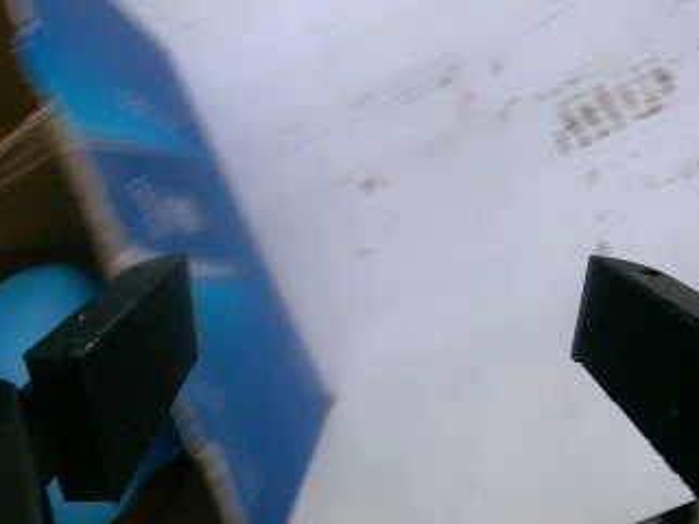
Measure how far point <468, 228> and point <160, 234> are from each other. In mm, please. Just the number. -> 187
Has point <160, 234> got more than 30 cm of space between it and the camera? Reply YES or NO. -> NO
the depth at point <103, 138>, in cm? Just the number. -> 15.2
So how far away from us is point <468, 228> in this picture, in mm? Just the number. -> 289
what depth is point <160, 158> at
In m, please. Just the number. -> 0.197
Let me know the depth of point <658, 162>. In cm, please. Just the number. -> 28.0
